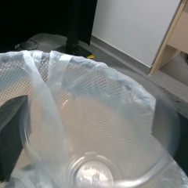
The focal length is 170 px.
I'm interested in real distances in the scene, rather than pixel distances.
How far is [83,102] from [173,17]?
1.33 meters

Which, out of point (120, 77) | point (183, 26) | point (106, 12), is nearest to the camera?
point (120, 77)

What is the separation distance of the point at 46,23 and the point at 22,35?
0.963 feet

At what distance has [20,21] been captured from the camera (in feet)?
4.79

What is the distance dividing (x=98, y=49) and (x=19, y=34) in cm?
82.7

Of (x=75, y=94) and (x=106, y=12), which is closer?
(x=75, y=94)

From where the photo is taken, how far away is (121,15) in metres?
1.55

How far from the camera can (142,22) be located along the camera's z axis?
4.780ft

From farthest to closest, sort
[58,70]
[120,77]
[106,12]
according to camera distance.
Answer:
[106,12], [58,70], [120,77]

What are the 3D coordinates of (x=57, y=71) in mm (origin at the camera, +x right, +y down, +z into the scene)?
(-46, -28, 209)

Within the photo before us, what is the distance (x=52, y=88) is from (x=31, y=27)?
1601 mm

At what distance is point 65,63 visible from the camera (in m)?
0.20

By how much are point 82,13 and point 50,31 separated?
0.50 m

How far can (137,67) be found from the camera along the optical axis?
1.70 metres

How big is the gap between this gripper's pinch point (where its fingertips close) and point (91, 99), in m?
0.11

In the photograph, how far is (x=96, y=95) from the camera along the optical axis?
21.3cm

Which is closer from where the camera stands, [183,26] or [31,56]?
[31,56]

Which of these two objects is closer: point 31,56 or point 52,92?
point 31,56

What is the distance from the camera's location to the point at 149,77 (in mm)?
1615

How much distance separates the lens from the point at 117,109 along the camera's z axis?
195mm

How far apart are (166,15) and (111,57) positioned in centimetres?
63.6

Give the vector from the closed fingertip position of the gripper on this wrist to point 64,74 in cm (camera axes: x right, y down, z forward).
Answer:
(-3.5, -3.0, 9.8)

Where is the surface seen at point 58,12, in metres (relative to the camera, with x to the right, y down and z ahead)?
(-0.345, -0.789, 1.608)

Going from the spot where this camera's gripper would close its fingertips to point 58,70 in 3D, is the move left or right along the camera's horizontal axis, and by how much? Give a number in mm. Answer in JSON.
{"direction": "left", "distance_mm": 42}

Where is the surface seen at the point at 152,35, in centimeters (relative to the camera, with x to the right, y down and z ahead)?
(47.7, -48.2, 145.4)

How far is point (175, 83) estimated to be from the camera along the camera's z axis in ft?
5.22
